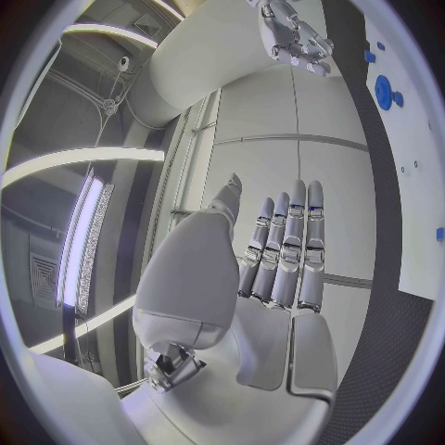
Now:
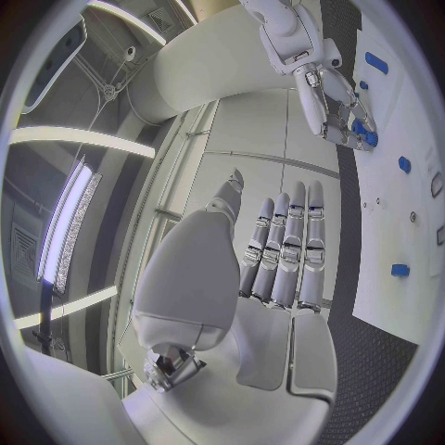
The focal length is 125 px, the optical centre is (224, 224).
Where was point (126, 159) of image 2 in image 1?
[137, 167]
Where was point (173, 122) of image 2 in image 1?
[178, 122]
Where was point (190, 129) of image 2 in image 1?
[195, 124]
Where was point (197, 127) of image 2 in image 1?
[203, 121]
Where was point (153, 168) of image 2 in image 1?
[164, 170]
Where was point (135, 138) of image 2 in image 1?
[143, 145]
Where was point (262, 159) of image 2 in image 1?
[275, 140]
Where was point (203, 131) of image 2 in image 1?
[209, 124]
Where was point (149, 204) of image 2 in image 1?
[165, 206]
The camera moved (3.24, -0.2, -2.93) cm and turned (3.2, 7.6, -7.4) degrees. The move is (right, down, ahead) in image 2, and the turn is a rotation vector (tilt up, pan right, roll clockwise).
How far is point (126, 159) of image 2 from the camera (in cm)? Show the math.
Match in image 1: (137, 167)
Lens distortion: too large to triangulate
Depth ~ 142.7 cm
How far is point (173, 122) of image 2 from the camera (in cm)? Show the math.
Match in image 1: (178, 122)
Lens distortion: too large to triangulate
Depth ~ 170.1 cm
